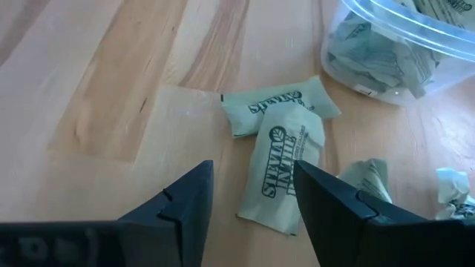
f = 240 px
(1) Operator question: how far should I jog the arm left/right and up/down to center on the pale green sachet located at x=291, y=136, in cm? Tell me briefly.
Solution: Roughly 1.7 cm right and 1.2 cm up.
(2) If the hand keeps moving straight where it points, how far until the fingertips are level with the pale green sachet located at x=291, y=136, in cm? Answer in a sentence.
Solution: The pale green sachet located at x=291, y=136 is 1.4 cm ahead.
